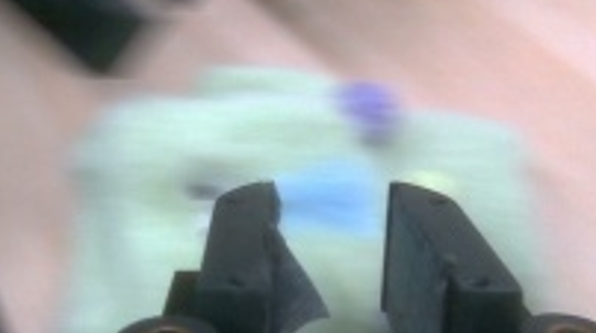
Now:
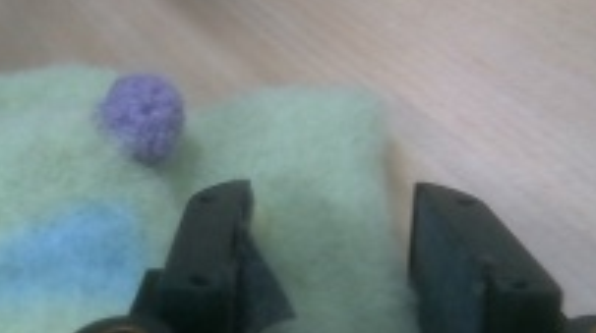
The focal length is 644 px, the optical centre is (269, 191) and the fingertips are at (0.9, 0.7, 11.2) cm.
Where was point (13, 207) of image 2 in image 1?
[279, 158]
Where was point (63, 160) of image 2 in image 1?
[316, 131]
